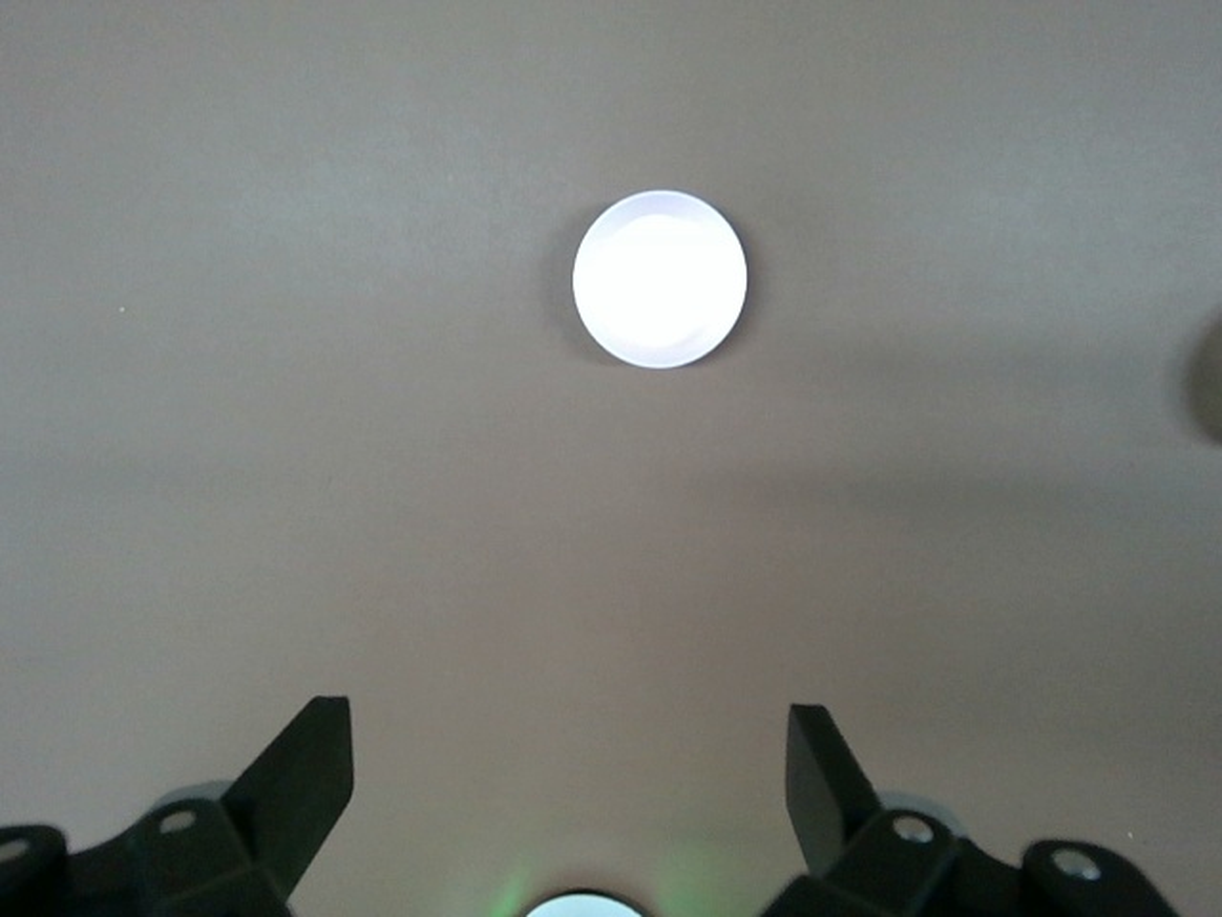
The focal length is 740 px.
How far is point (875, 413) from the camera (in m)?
0.57
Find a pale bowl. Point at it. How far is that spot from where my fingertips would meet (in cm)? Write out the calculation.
Where the fingertips would meet: at (570, 746), depth ≈ 16.4 cm
Pale bowl: at (659, 279), depth ≈ 55.3 cm
Forward = object depth - fingertip depth = 55.3 - 16.4 = 38.9 cm
Right of the fingertips ≈ 4.2 cm
Down from the fingertips ≈ -20.2 cm
Distance = sqrt(forward^2 + right^2 + down^2) = sqrt(38.9^2 + 4.2^2 + (-20.2)^2) = 44.0 cm
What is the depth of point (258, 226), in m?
0.56
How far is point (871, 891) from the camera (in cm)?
8.9
